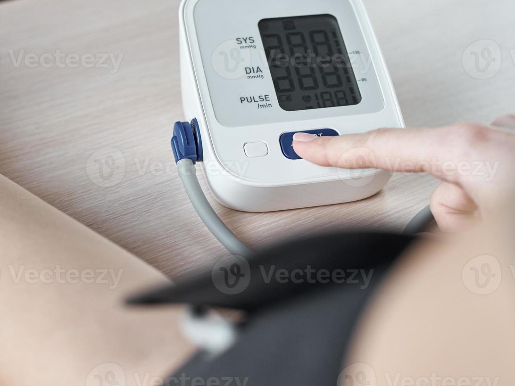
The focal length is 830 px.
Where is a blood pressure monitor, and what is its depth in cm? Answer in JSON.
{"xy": [281, 88], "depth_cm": 43.7}
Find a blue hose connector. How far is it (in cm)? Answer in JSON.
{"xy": [186, 141], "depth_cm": 42.2}
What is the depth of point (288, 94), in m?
0.436
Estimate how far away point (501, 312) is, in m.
0.266
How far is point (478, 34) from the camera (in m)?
0.520
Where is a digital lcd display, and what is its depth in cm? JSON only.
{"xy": [309, 62], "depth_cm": 44.4}
